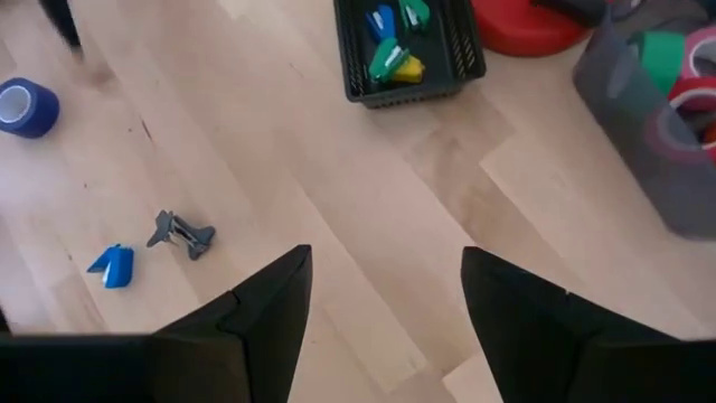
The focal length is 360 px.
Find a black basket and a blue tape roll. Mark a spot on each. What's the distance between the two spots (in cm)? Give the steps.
Black basket: pixel (445, 46), depth ≈ 34.9 cm
Blue tape roll: pixel (28, 101), depth ≈ 38.8 cm
Offset in the image plane ≈ 44.1 cm
Depth offset = 38.8 − 34.9 = 3.9 cm
Total distance = √(offset in the image plane² + depth offset²) = √(44.1² + 3.9²) = 44.3 cm
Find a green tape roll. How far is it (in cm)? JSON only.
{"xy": [660, 45], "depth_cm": 26.0}
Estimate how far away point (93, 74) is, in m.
0.41
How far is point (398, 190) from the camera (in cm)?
33.4
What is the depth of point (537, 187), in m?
0.32
